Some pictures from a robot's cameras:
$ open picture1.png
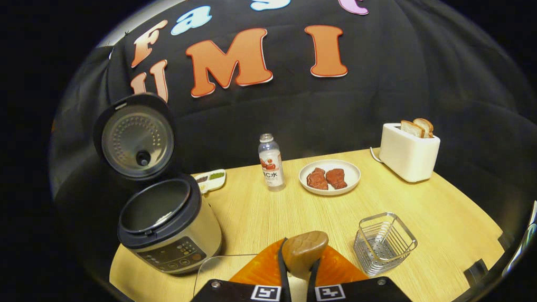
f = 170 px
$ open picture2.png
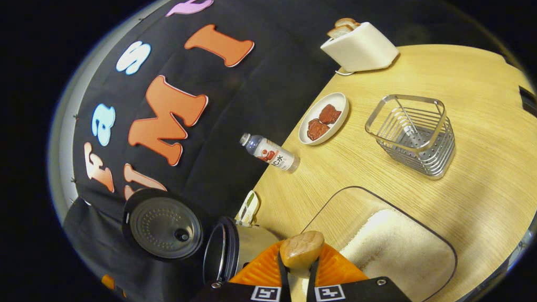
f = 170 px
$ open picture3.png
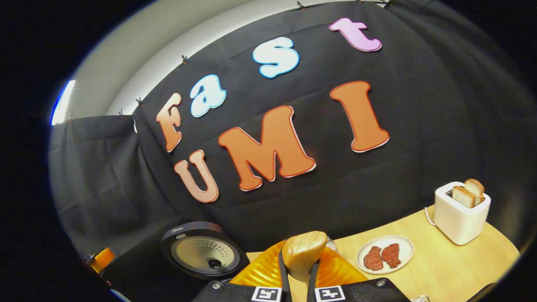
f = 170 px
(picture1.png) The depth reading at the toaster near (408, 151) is 0.374 m.
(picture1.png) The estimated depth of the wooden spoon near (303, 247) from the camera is 0.092 m.
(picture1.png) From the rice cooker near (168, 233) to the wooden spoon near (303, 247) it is 0.223 m.
